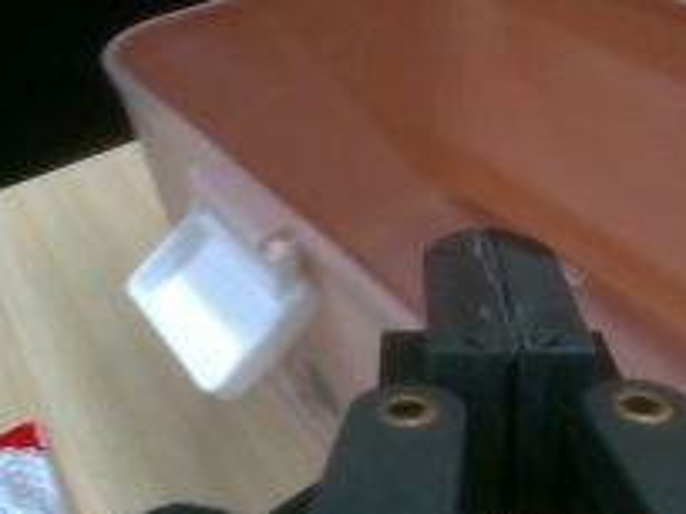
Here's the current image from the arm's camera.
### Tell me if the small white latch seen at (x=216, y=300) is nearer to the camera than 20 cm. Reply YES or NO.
YES

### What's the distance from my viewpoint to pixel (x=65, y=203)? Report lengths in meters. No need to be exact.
0.39 m

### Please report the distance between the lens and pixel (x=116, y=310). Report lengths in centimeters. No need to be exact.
33 cm

